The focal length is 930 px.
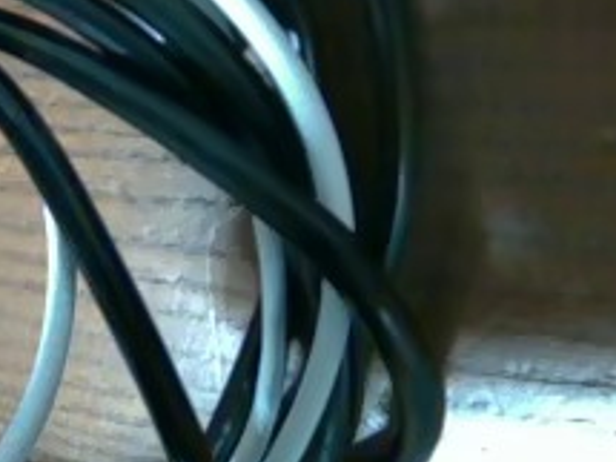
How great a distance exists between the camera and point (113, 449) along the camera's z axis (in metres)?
0.13

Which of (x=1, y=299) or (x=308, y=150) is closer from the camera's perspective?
(x=308, y=150)

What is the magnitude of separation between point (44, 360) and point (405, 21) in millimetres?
63

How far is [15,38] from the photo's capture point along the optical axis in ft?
0.33

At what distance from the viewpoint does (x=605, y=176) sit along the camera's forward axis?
9.5 centimetres

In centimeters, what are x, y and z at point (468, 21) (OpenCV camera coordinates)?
(1.5, -2.0, 9.4)

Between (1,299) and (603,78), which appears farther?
(1,299)

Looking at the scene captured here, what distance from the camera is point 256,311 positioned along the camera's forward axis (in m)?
0.10

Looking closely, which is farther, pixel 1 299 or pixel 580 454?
pixel 1 299

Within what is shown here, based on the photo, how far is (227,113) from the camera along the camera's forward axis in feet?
0.31

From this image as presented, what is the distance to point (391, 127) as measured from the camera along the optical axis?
0.319ft

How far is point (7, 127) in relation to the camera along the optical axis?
10.1 centimetres

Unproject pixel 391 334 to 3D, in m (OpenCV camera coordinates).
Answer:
(0.008, 0.010, 0.096)

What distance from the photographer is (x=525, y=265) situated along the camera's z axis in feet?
0.33

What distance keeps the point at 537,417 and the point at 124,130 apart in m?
0.06

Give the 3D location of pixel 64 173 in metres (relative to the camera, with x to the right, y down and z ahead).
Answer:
(-0.027, -0.006, 0.100)

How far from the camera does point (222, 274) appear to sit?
0.373 feet

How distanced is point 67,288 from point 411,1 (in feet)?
0.18

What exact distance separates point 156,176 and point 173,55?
0.067 feet

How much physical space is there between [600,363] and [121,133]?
5.8cm

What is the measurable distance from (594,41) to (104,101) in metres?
0.05
